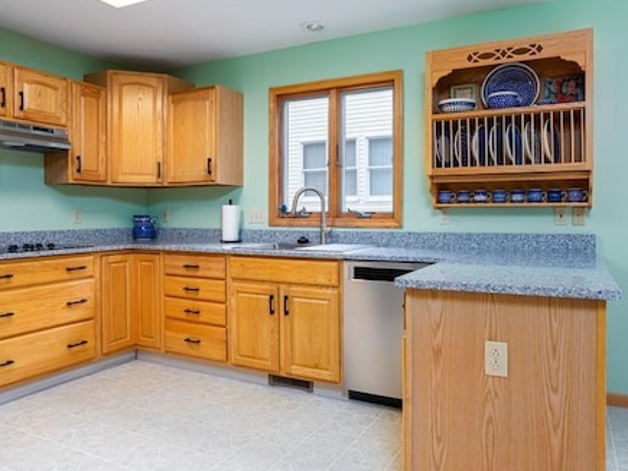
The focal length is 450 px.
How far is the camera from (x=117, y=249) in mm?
3576

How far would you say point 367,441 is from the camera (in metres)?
2.32

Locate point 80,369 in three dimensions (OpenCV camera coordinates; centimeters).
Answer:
(-163, 93, 342)

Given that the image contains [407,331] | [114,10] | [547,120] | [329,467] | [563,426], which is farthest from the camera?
[114,10]

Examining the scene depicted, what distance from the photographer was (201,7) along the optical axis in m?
2.98

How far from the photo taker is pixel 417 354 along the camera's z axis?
1657 millimetres

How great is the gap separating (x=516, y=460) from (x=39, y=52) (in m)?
4.12

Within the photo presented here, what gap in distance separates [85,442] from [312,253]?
1514mm

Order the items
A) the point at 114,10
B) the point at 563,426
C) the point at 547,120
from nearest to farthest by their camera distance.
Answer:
the point at 563,426 < the point at 547,120 < the point at 114,10

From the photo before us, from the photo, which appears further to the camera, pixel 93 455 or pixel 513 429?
pixel 93 455

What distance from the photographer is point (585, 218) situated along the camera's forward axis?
2580mm

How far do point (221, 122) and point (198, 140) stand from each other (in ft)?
0.83

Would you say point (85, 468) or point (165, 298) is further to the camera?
point (165, 298)

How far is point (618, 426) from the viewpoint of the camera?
232 cm

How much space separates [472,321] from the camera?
1.55 meters

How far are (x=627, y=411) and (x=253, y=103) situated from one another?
343cm

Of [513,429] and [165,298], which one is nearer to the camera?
[513,429]

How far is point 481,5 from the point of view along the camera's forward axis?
2.75 metres

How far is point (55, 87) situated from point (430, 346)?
10.7 ft

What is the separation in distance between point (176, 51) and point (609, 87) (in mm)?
3235

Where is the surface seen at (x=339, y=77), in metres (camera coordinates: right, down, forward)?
(0.21, -1.21, 3.41)

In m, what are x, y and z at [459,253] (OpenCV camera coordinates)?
(0.91, 0.11, 2.75)

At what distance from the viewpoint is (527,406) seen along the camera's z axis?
1.46 m
